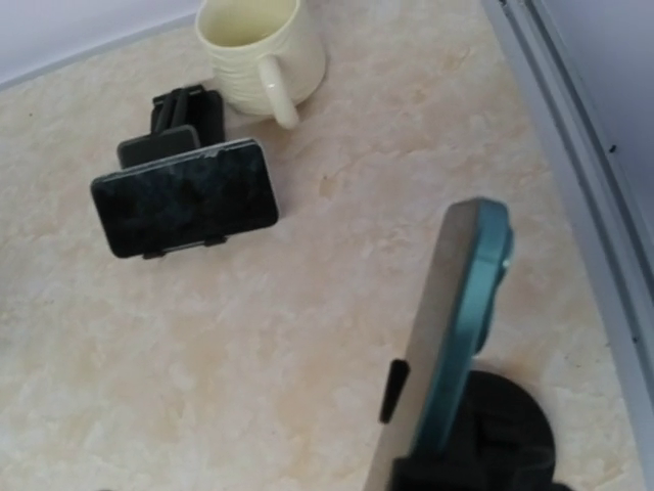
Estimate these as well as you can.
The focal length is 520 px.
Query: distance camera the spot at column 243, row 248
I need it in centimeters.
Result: Approx. 41.5 cm
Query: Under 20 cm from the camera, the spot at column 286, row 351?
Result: No
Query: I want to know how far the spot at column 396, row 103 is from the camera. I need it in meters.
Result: Approx. 0.440 m
